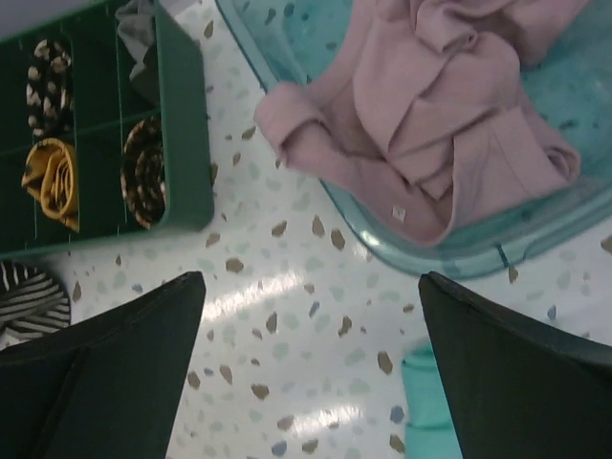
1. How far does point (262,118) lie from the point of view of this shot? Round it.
The z-distance from the camera to point (262,118) is 11 inches.
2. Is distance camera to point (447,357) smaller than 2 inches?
Nope.
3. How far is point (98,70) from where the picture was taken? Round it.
In this image, the depth of point (98,70) is roughly 16 inches.
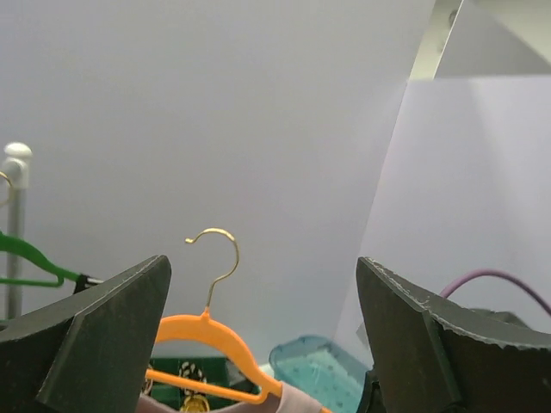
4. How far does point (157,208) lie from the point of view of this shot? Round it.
The z-distance from the camera to point (157,208) is 28 inches.
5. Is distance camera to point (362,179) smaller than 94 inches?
Yep.
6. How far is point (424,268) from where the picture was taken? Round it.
In this image, the depth of point (424,268) is roughly 37 inches.
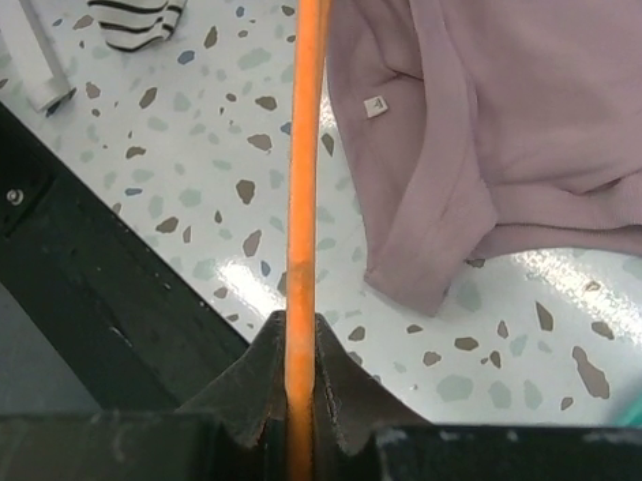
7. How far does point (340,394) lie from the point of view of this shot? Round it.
The z-distance from the camera to point (340,394) is 3 inches.
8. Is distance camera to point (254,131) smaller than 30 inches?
Yep.
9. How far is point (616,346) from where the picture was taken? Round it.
In this image, the depth of point (616,346) is roughly 12 inches.
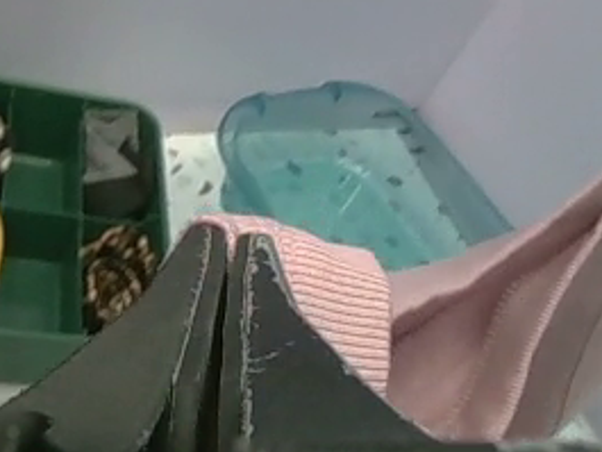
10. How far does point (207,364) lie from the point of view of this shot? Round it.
The z-distance from the camera to point (207,364) is 4 inches.
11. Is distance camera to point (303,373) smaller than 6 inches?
Yep.
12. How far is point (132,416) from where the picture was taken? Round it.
In this image, the depth of point (132,416) is roughly 3 inches.
